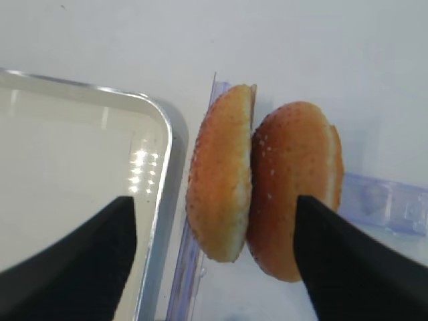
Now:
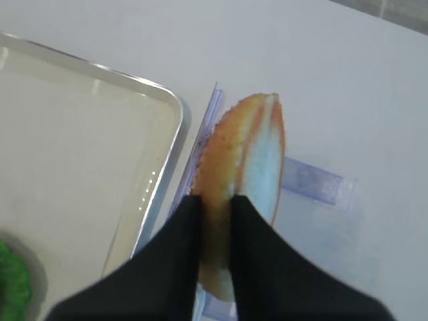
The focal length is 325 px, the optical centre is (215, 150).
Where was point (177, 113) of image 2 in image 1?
[165, 129]
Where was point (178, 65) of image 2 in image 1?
[158, 56]
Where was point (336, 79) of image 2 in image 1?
[405, 38]
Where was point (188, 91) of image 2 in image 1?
[179, 93]
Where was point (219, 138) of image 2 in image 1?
moved
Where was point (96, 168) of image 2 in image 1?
[62, 226]
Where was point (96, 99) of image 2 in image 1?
[47, 125]
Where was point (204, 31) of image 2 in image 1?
out of view
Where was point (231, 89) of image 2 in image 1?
[241, 80]
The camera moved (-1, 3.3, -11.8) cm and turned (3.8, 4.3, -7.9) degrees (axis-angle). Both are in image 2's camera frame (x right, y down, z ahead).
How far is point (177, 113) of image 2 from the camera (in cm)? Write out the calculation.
Match in image 1: (165, 129)
Lens distortion: small
Corrected for the turn = (165, 129) rotated by (-3.8, -4.3, 7.9) degrees = (142, 142)
Disparity in x = 142 − 177 = -35 px
Pixels from centre = 142 − 215 = -73 px
Depth = (focal length × move right − pixels from centre × move ahead) ÷ disparity = (325 × (-1) − (-73) × (-11.8)) ÷ (-35) = (-325 − 861.4) ÷ (-35) = -1186.4 ÷ (-35) = 33.9 cm
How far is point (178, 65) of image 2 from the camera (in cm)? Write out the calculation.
Match in image 1: (158, 56)
Lens distortion: small
Corrected for the turn = (158, 56) rotated by (-3.8, -4.3, 7.9) degrees = (146, 69)
Disparity in x = 146 − 178 = -32 px
Pixels from centre = 146 − 215 = -69 px
Depth = (focal length × move right − pixels from centre × move ahead) ÷ disparity = (325 × (-1) − (-69) × (-11.8)) ÷ (-32) = (-325 − 814.2) ÷ (-32) = -1139.2 ÷ (-32) = 35.6 cm
